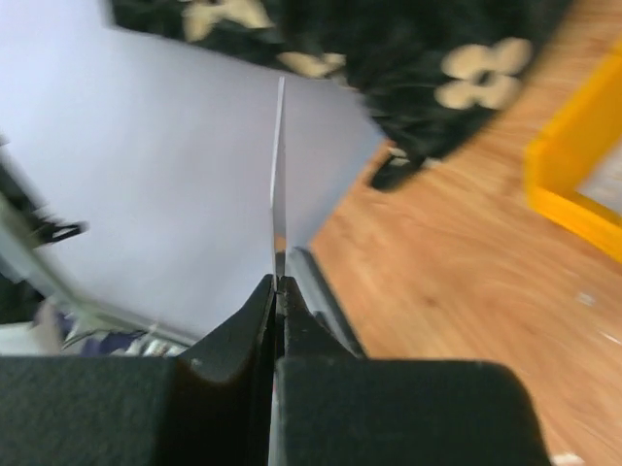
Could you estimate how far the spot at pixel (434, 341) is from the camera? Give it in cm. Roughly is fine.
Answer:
49 centimeters.
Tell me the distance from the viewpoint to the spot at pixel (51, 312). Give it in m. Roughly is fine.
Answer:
0.47 meters.
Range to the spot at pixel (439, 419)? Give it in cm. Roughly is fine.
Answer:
3 centimeters.
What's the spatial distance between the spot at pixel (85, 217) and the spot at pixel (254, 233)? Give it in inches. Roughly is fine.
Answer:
12 inches.
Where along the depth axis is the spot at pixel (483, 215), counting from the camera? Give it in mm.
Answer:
512 millimeters.
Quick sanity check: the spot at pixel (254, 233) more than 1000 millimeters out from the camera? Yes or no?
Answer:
No.
